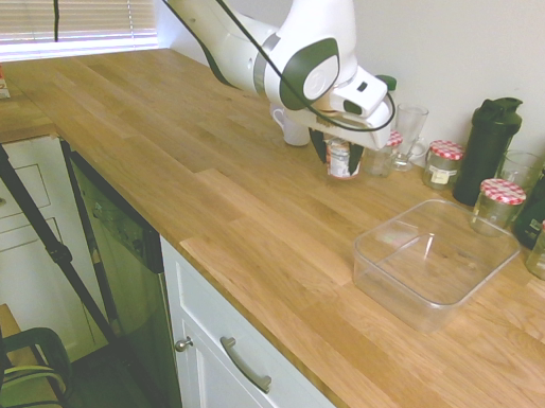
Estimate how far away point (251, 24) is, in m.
0.55
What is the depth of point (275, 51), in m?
0.52
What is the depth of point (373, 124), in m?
0.64
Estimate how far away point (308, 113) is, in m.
0.72
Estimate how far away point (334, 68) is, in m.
0.55
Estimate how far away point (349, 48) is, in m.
0.58
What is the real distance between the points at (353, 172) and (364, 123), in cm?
13.6
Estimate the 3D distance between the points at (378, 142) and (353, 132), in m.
0.05
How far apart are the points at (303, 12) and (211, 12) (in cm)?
11.3
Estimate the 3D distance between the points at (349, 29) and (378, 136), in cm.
16.6
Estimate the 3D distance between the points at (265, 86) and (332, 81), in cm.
9.1
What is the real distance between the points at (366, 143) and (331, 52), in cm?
19.4
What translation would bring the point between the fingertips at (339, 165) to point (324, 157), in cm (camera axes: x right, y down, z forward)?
-2.9, -1.6, -0.2
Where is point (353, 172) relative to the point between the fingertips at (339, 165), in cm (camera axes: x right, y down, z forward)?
2.3, 1.8, -3.0
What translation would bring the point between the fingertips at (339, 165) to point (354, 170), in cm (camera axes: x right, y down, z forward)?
2.5, 1.4, -3.1
